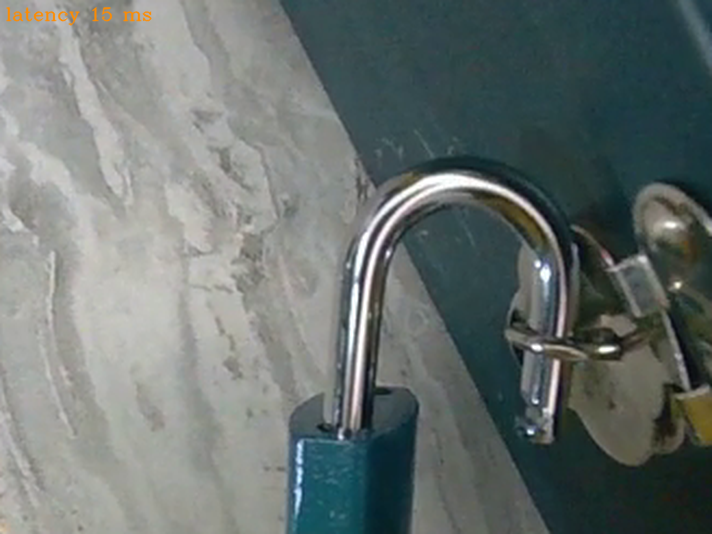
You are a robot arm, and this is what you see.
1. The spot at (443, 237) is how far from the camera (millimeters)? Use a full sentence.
The distance from the camera to the spot at (443, 237) is 107 millimeters.
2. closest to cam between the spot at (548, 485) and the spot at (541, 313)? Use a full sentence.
Of the spot at (548, 485) and the spot at (541, 313), the camera is closer to the spot at (541, 313).
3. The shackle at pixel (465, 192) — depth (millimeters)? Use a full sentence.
As far as I can tell, the shackle at pixel (465, 192) is 70 millimeters from the camera.
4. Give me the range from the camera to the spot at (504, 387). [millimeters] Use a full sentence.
Along the camera's viewing axis, the spot at (504, 387) is 109 millimeters out.
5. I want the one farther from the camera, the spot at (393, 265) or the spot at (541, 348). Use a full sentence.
Comparing the spot at (541, 348) and the spot at (393, 265), the more distant object is the spot at (393, 265).
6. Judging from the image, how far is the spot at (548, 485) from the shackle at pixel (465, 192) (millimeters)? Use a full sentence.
Measured point to point, the spot at (548, 485) and the shackle at pixel (465, 192) are 54 millimeters apart.
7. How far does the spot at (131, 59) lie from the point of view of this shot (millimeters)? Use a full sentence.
In this image, the depth of the spot at (131, 59) is roughly 117 millimeters.
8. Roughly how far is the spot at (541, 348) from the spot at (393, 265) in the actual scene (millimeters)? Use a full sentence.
The estimated distance from the spot at (393, 265) to the spot at (541, 348) is 49 millimeters.
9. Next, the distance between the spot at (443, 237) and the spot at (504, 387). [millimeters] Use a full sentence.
The distance of the spot at (443, 237) from the spot at (504, 387) is about 21 millimeters.
